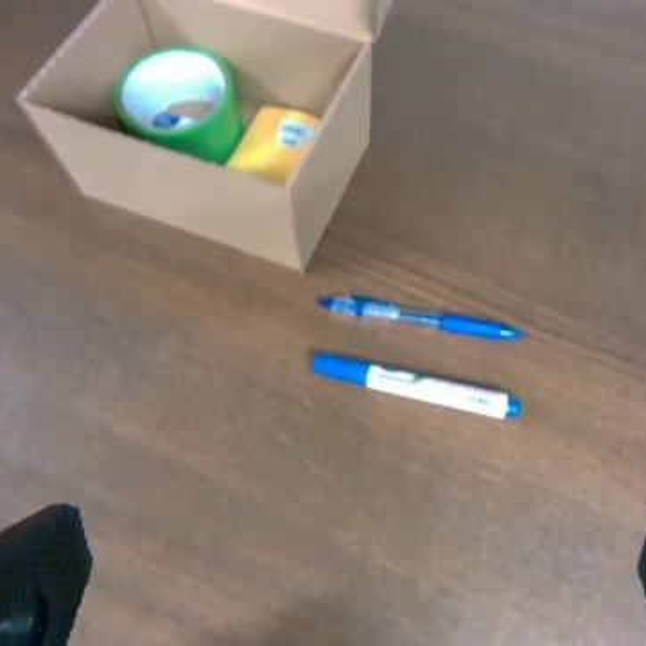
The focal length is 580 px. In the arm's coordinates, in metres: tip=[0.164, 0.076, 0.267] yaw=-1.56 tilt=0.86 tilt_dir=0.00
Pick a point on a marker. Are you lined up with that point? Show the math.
Marker: at (476, 401)
Spot straight below the gripper: (361, 574)
Gap right in the picture: about 0.073 m
Gap up in the picture: about 0.104 m
Picture right, in the arm's axes = (cos(yaw), sin(yaw)) = (cos(-1.56), sin(-1.56)) = (0.011, -1.000)
Picture up, in the arm's axes = (-sin(yaw), cos(yaw)) = (1.000, 0.011)
Move = gap right * picture right + gap up * picture up = 0.073 * (0.011, -1.000) + 0.104 * (1.000, 0.011) = (0.105, -0.072) m
Target = tip + move = (0.164, 0.076) + (0.105, -0.072) = (0.269, 0.004) m
Length of the move = sqrt(0.105^2 + (-0.072)^2) = 0.127 m
Lined up (within 0.02 m)? 0.127 >= 0.02, so no
